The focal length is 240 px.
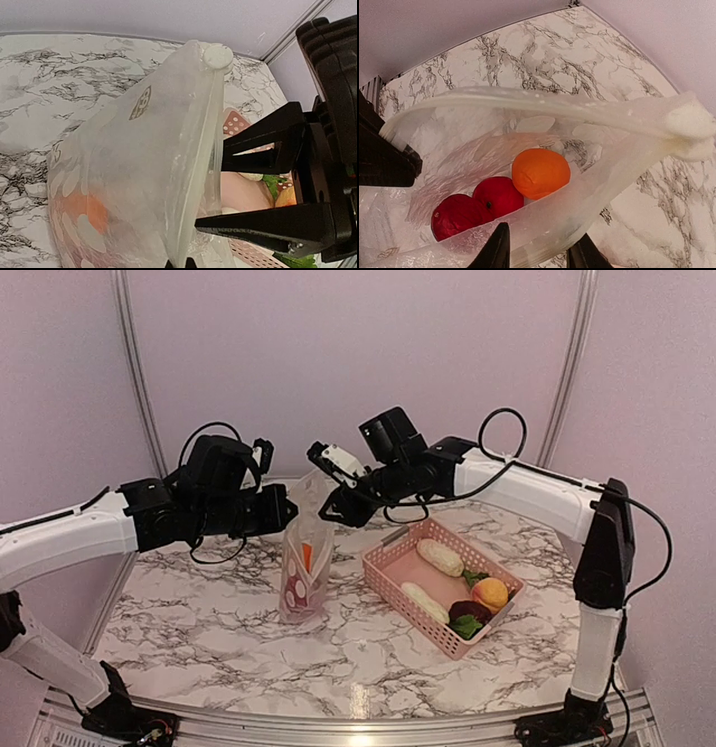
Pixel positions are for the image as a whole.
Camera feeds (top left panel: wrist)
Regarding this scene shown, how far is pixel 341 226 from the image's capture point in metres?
0.090

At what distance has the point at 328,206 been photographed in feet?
0.319

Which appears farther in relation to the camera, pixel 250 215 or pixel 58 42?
pixel 58 42

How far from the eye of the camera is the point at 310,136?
0.131 metres

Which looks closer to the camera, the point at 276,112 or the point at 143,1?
the point at 276,112

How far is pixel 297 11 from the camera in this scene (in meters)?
0.629

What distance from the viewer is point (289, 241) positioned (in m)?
0.113

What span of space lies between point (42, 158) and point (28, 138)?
4.0cm

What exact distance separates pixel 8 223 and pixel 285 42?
0.885 meters

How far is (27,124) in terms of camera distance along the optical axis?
32.2 centimetres

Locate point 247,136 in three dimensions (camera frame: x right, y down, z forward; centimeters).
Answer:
(4.5, 0.1, 15.0)

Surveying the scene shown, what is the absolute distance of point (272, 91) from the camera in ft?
2.311

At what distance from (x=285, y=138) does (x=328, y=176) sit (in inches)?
1.74

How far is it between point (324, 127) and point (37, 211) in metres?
0.334

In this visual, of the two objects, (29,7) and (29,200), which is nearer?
(29,200)

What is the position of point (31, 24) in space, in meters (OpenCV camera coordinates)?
(-0.316, -0.237, 0.410)

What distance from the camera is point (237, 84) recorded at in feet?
2.060
